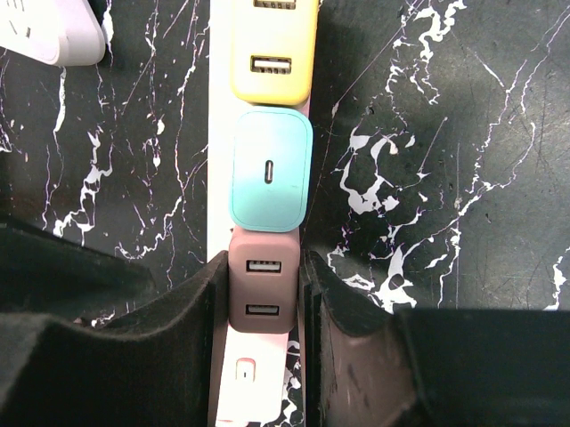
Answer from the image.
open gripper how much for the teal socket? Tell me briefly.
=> About 2.5 cm, judging by the image.
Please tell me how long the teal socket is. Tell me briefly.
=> Roughly 4.2 cm at its longest.
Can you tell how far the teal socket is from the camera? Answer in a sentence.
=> It's about 11.4 cm away.
